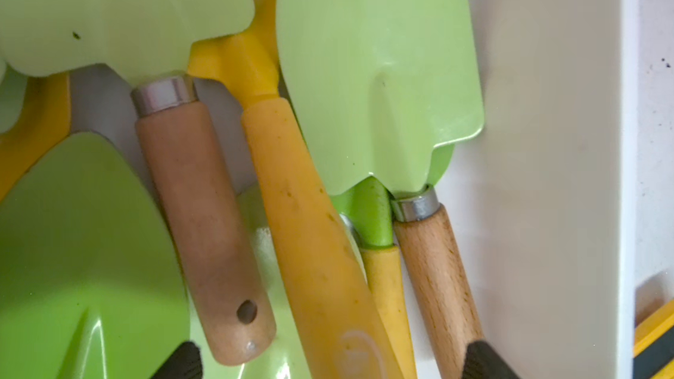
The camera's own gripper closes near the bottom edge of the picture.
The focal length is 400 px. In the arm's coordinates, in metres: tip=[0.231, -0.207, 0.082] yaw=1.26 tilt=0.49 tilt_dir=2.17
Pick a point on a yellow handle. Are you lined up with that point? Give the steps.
Yellow handle: at (315, 253)
Where the gripper would land: (319, 342)
Gap right in the image ≈ 0.001 m
Gap up in the image ≈ 0.020 m
Image right, in the arm's axes = (cos(yaw), sin(yaw)) = (cos(1.26), sin(1.26)) = (0.306, 0.952)
Image up, in the arm's axes = (-sin(yaw), cos(yaw)) = (-0.952, 0.306)
Move = gap right × image right + gap up × image up = 0.001 × (0.306, 0.952) + 0.020 × (-0.952, 0.306) = (-0.019, 0.007) m
Goal = tip + move = (0.231, -0.207) + (-0.019, 0.007) = (0.212, -0.200) m
Distance to move = √((-0.019)² + 0.007²) = 0.02025 m
Lined up (within 0.02 m)? 0.02025 ≥ 0.02, so no
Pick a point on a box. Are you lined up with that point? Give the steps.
Box: at (556, 68)
Where the gripper would land: (319, 342)
Gap right in the image ≈ 0.080 m
Gap up in the image ≈ 0.070 m
Image right, in the arm's axes = (cos(yaw), sin(yaw)) = (cos(1.26), sin(1.26)) = (0.306, 0.952)
Image up, in the arm's axes = (-sin(yaw), cos(yaw)) = (-0.952, 0.306)
Move = gap right × image right + gap up × image up = 0.080 × (0.306, 0.952) + 0.070 × (-0.952, 0.306) = (-0.042, 0.098) m
Goal = tip + move = (0.231, -0.207) + (-0.042, 0.098) = (0.189, -0.109) m
Distance to move = √((-0.042)² + 0.098²) = 0.107 m
Lined up (within 0.02 m)? 0.107 ≥ 0.02, so no
